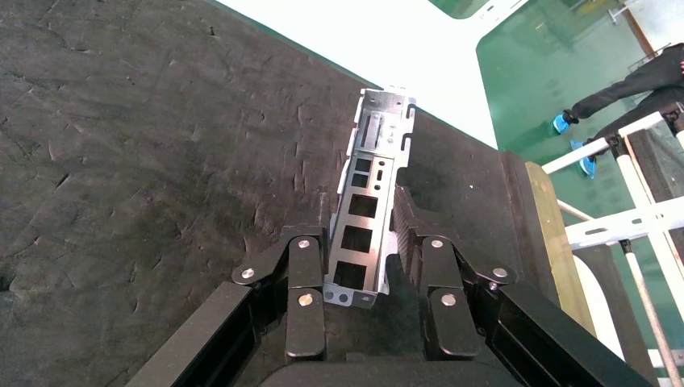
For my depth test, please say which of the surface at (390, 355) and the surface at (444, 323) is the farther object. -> the surface at (390, 355)
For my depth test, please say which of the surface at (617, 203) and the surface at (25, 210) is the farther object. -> the surface at (617, 203)
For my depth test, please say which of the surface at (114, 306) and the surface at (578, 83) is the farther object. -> the surface at (578, 83)
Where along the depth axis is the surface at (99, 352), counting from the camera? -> ~114 millimeters
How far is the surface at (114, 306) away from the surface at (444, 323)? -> ~111 millimeters
